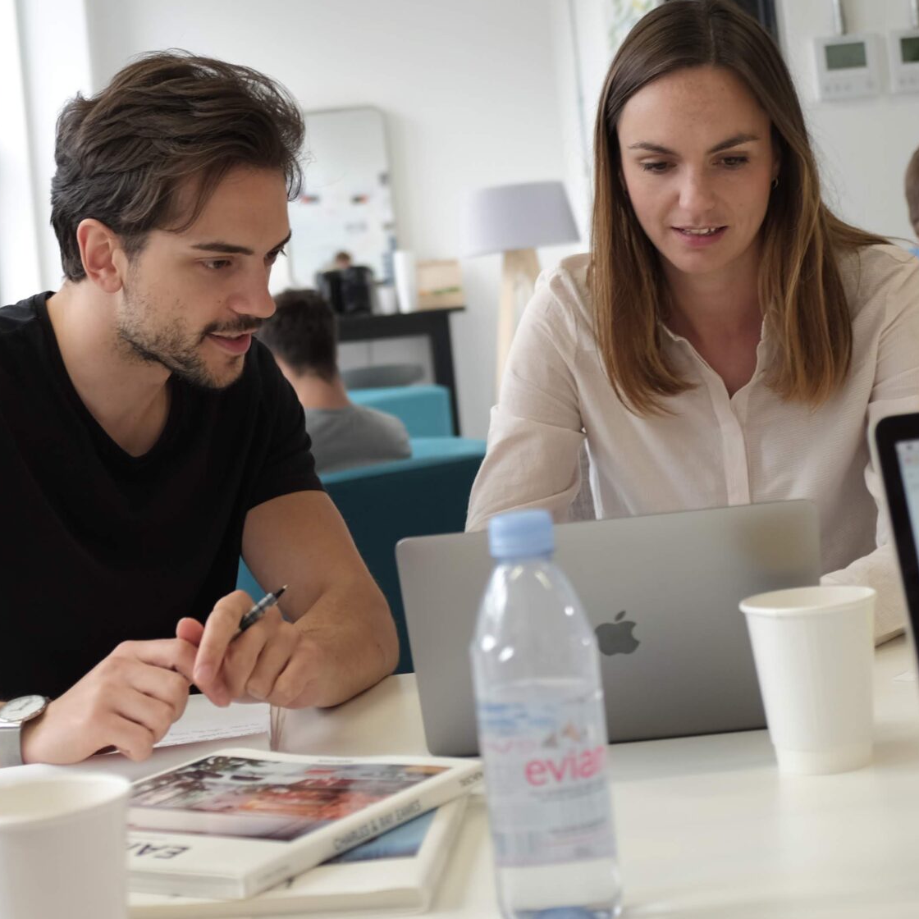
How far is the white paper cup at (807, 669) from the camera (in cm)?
120.9
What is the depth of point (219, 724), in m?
1.51
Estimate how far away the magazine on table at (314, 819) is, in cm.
115.4
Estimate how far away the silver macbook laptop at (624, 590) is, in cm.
132.2
